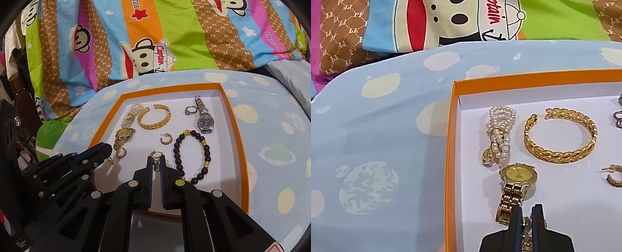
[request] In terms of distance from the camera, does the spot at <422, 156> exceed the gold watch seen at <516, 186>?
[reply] Yes.
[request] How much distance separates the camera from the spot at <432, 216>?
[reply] About 16.1 centimeters.
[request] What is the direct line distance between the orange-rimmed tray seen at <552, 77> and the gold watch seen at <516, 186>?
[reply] Just about 11.7 centimeters.
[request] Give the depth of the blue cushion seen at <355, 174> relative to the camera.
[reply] 20.0 centimeters or so.
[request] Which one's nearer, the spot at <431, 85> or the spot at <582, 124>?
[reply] Closer: the spot at <582, 124>
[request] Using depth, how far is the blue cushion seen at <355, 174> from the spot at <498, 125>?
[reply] Estimated: 12.4 centimeters.
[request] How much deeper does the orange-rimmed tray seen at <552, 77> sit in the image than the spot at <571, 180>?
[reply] Looks like 6.0 centimeters.
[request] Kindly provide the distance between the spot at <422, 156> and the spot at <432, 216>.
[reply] My estimate is 5.7 centimeters.
